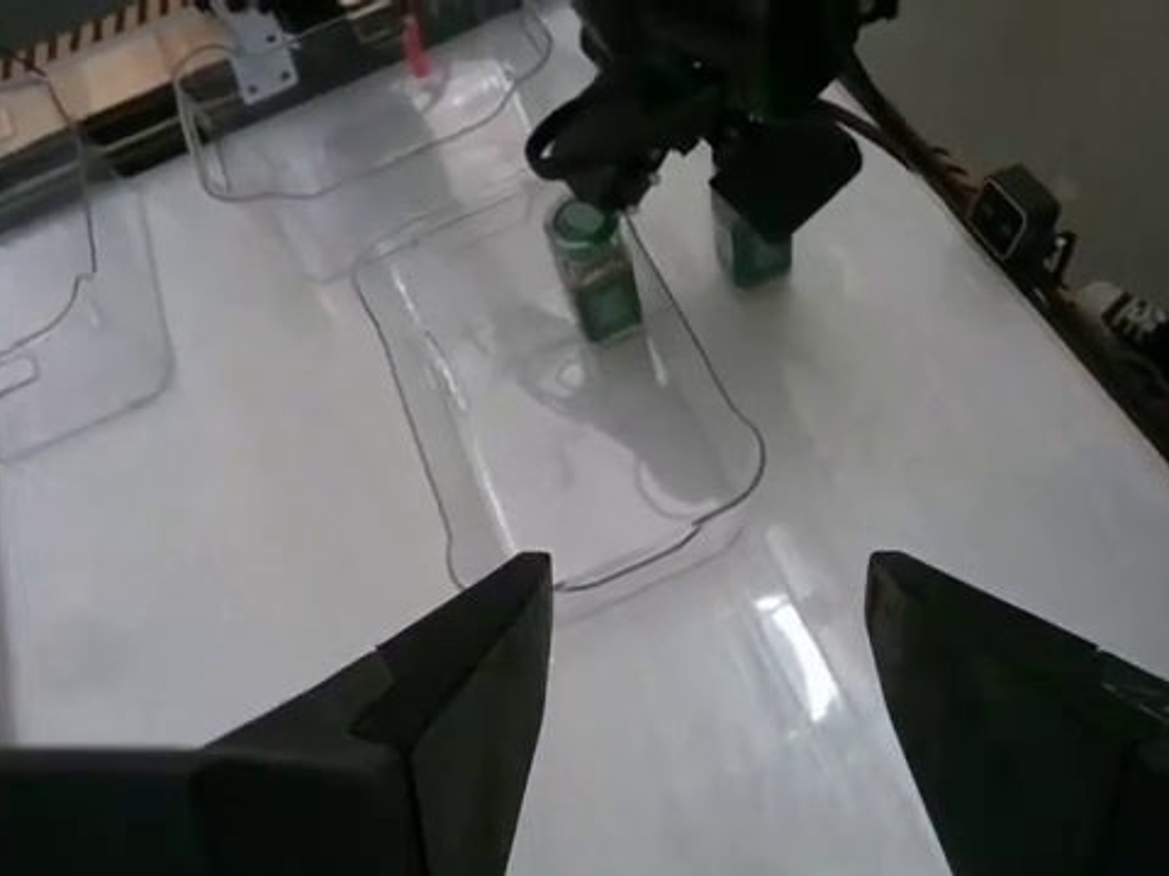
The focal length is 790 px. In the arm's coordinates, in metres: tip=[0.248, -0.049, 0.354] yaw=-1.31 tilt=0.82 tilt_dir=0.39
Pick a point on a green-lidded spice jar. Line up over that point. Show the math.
Green-lidded spice jar: pixel (580, 229)
Where the gripper would land: (748, 772)
Error right in the image ≈ -0.078 m
Error up in the image ≈ 0.284 m
Image right, in the arm's axes = (cos(yaw), sin(yaw)) = (cos(-1.31), sin(-1.31)) = (0.258, -0.966)
Image up, in the arm's axes = (-sin(yaw), cos(yaw)) = (0.966, 0.258)
Move = error right × image right + error up × image up = -0.078 × (0.258, -0.966) + 0.284 × (0.966, 0.258) = (0.254, 0.149) m
New position = tip + move = (0.248, -0.049) + (0.254, 0.149) = (0.502, 0.100) m
Distance to move = √(0.254² + 0.149²) = 0.294 m
Lined up already (within 0.02 m)? 0.294 ≥ 0.02, so no
